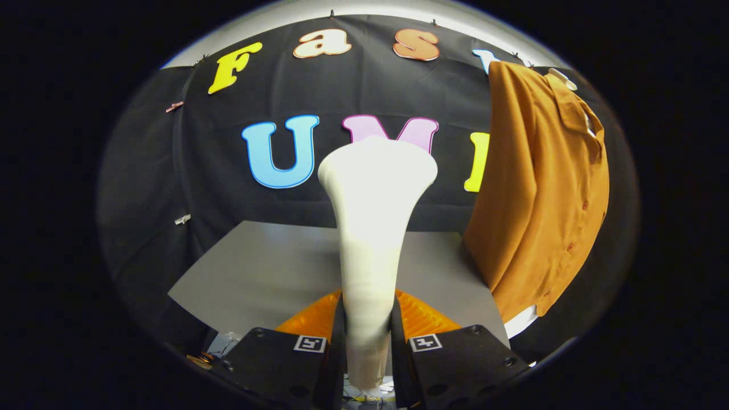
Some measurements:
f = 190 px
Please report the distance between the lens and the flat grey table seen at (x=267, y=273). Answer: The depth is 26.4 cm.
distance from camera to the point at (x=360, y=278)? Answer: Roughly 11.0 cm from the viewpoint.
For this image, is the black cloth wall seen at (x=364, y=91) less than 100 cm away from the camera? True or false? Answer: true
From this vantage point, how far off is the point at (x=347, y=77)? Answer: Roughly 51.8 cm from the viewpoint.
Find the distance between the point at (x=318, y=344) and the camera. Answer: The point at (x=318, y=344) sits about 6.0 cm away.
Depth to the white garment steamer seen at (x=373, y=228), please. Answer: 11.3 cm, roughly.
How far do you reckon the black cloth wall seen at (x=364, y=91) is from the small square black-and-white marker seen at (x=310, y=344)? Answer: roughly 76.4 cm
